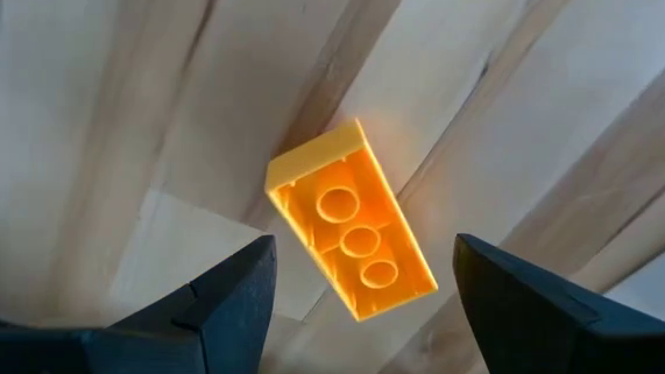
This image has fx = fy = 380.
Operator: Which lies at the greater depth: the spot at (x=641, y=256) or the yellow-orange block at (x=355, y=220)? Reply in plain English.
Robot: The spot at (x=641, y=256) is more distant.
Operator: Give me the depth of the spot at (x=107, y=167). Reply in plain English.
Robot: Depth: 5 inches.
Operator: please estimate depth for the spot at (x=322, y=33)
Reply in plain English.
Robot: Around 4 inches.
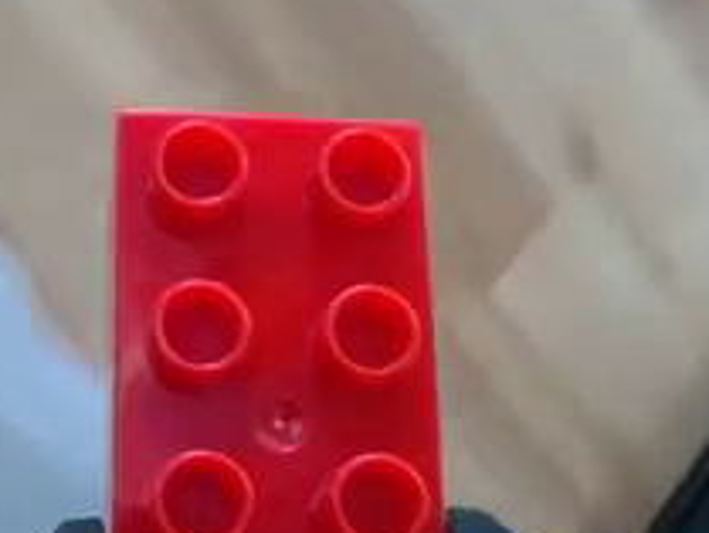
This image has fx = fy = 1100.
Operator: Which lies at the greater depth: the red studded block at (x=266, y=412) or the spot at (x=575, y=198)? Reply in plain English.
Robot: The spot at (x=575, y=198) is more distant.
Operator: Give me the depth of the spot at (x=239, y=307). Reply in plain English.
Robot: Depth: 4 inches.
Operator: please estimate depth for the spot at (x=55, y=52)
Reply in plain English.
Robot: Around 9 inches.
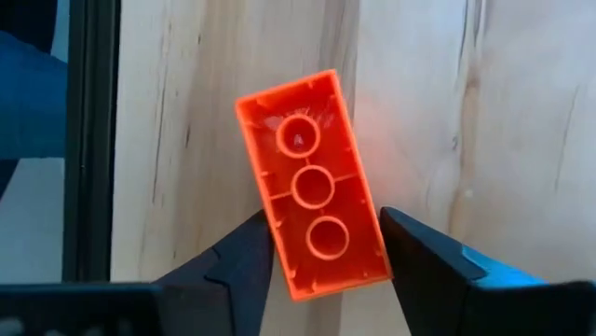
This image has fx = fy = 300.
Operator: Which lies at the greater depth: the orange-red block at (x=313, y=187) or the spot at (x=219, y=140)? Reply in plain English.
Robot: The spot at (x=219, y=140) is more distant.
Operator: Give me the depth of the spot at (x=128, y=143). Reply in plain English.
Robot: Depth: 5 inches.
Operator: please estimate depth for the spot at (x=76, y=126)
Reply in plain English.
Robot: Around 5 inches.
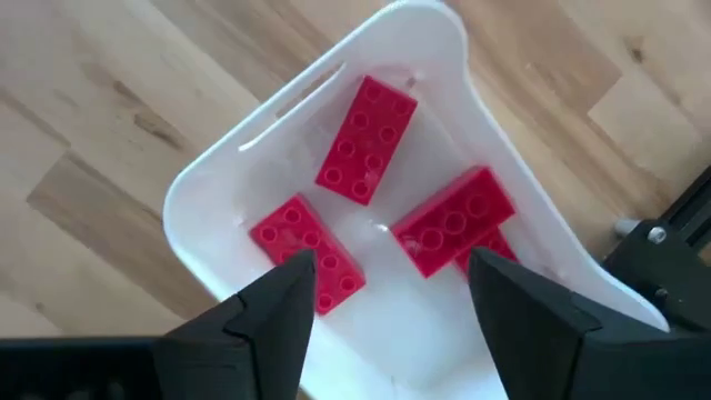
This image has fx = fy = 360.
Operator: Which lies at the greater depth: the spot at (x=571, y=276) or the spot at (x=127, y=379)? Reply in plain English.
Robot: The spot at (x=571, y=276) is more distant.
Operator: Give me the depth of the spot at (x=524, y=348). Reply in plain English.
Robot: Depth: 3 inches.
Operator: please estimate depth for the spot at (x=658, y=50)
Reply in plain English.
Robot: Around 9 inches.
